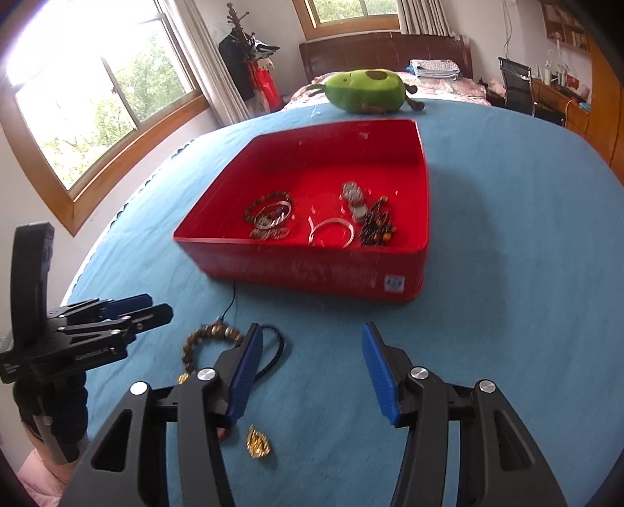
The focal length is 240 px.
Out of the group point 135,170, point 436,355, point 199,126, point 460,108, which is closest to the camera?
point 436,355

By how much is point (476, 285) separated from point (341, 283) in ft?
0.408

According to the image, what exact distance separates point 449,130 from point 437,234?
0.278 meters

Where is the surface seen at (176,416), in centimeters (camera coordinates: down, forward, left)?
(5.5, 5.8, 4.7)

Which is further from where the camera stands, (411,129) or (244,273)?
(411,129)

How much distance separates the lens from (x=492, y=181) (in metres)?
0.247

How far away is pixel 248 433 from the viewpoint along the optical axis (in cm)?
15.1

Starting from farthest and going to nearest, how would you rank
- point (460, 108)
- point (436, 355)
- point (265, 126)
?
point (265, 126) > point (460, 108) > point (436, 355)

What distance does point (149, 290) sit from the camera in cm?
29.0

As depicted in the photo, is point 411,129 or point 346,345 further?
point 411,129

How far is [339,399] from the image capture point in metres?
0.155

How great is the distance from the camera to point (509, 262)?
178 mm

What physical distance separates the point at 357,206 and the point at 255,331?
194 millimetres

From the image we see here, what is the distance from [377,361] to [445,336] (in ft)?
0.365

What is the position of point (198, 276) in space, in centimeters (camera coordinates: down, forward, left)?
(2.8, 27.6, 14.1)

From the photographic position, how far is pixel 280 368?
0.182 meters

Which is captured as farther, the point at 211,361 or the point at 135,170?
the point at 135,170

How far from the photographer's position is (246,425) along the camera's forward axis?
0.512 feet

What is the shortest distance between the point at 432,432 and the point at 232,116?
219.0 cm

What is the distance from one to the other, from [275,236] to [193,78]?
214.5 cm

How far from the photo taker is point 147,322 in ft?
0.509

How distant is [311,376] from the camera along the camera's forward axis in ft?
0.564

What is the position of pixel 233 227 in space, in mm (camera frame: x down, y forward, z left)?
(-36, 316, 107)
